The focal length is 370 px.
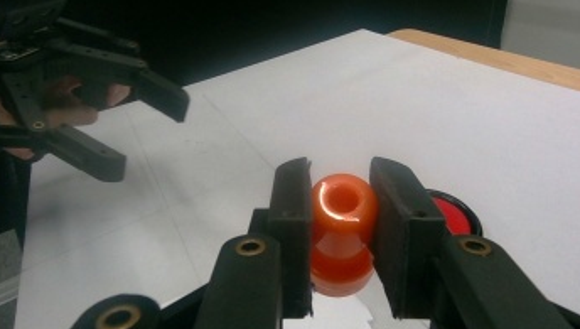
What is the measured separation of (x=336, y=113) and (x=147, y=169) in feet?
0.641

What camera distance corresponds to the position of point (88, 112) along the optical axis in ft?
0.934

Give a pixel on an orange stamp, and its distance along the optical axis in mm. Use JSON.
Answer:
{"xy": [343, 226], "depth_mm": 82}

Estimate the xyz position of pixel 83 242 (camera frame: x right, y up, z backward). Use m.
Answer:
(-0.156, -0.059, -0.284)

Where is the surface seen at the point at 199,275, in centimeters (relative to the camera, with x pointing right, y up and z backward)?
(-5.8, -7.2, -23.8)

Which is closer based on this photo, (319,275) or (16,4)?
(319,275)

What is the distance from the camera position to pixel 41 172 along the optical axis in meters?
0.377

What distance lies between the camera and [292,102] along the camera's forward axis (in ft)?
1.389

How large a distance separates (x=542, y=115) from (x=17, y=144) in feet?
1.324

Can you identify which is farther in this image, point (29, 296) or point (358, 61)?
point (358, 61)

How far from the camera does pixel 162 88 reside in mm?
267

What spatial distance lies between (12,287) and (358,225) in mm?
1419

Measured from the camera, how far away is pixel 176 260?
25.3 centimetres

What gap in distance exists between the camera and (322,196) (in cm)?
8.2

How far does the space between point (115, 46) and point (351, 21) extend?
0.655 metres

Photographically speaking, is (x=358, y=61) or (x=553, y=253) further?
(x=358, y=61)

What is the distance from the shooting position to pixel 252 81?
19.24 inches

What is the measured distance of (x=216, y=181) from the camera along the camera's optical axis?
1.052 ft
